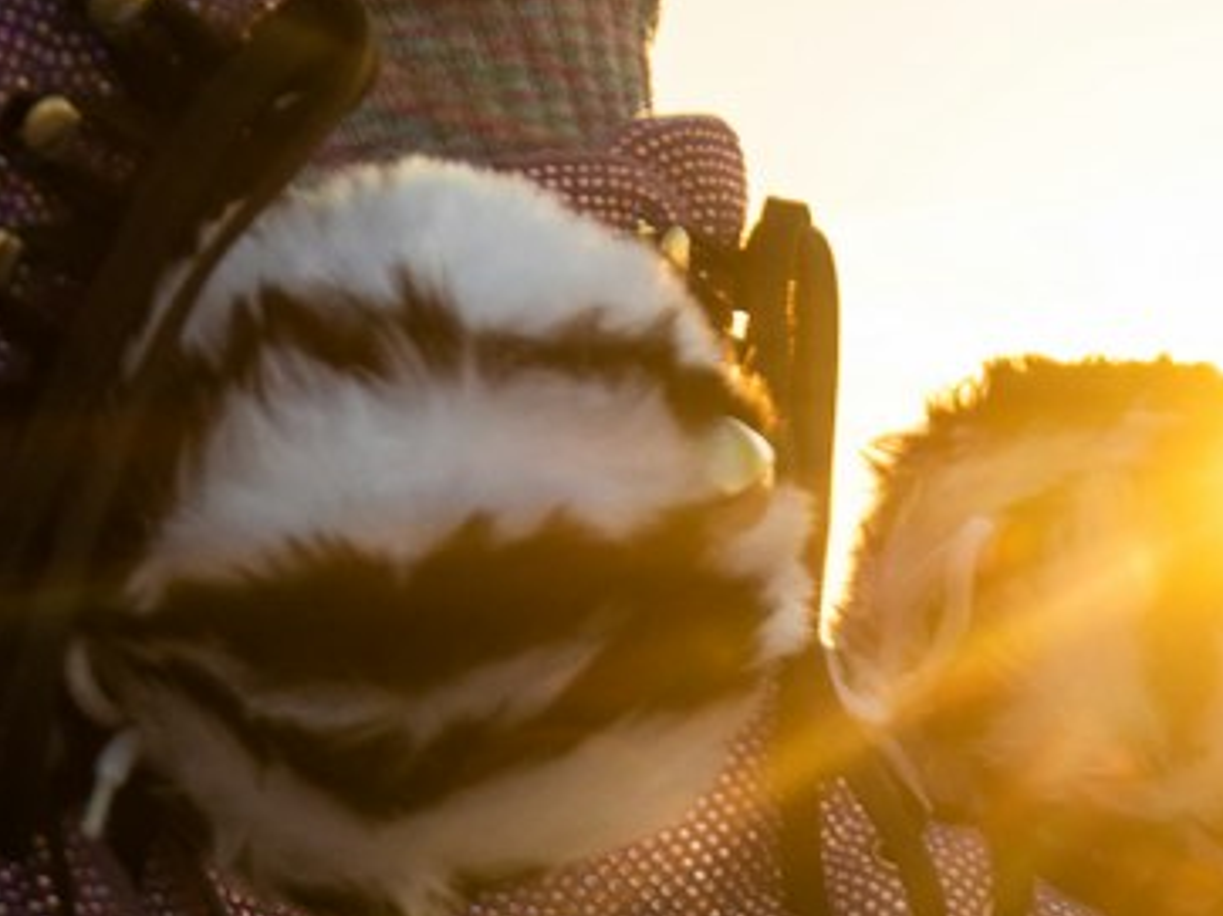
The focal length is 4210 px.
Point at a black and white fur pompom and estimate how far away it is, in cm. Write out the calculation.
Position in the image: (447, 545)
Edges: (336, 910), (548, 201)
Size in pixels = sqrt((548 - 336)**2 + (910 - 201)**2) = 740 px
True size ~ 8.9 cm
Distance from the camera = focal length * true size / size in pixels = 4210 * 8.9 / 740 = 50.6 cm
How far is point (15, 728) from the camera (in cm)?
51.6
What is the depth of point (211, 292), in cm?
51.6
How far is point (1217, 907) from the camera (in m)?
0.634
